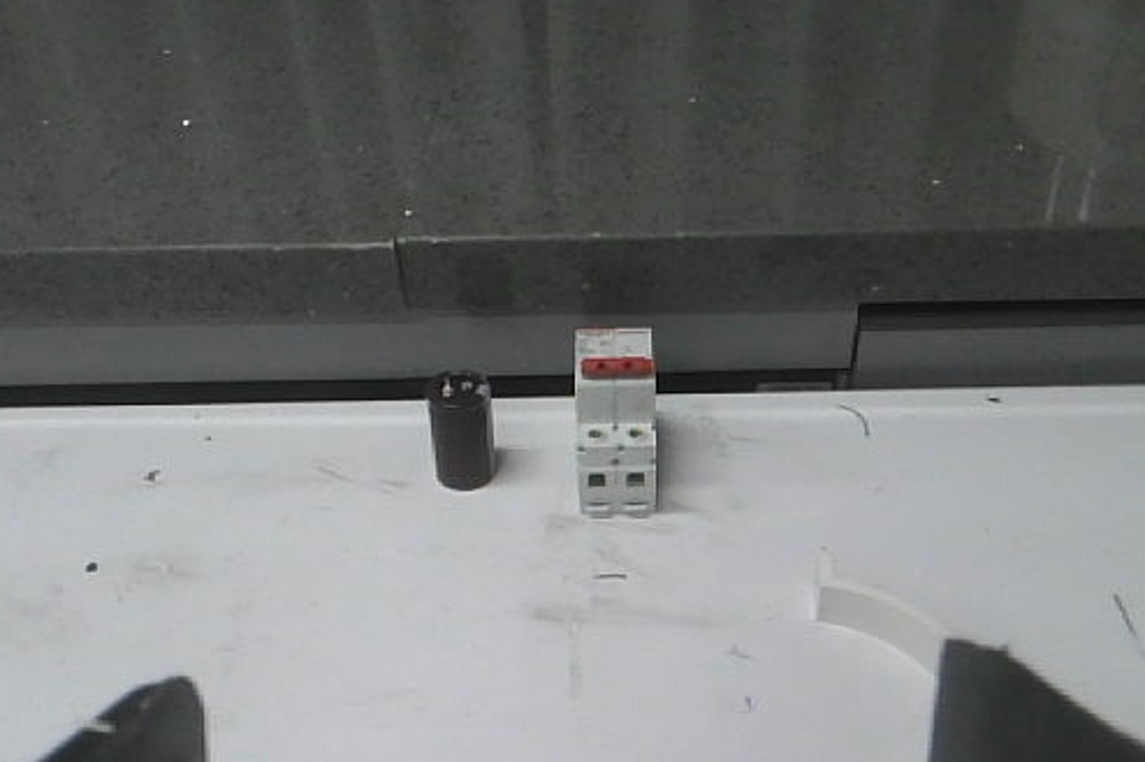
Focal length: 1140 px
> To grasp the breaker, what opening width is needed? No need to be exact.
34mm.
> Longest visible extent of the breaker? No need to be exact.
84mm.
